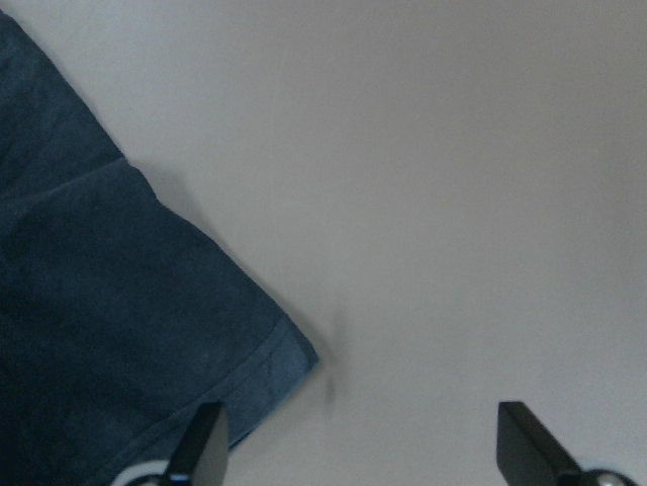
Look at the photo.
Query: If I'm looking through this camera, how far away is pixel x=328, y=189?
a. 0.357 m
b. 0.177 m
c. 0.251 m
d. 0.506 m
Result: c.
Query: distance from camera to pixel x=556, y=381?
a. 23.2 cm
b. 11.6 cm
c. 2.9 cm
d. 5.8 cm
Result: a.
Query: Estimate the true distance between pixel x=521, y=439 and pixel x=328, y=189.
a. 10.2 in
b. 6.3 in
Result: b.
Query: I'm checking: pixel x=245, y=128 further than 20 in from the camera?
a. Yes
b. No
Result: b.
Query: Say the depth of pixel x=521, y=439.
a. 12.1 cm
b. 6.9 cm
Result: a.
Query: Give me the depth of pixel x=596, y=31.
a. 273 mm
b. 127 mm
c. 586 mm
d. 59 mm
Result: a.
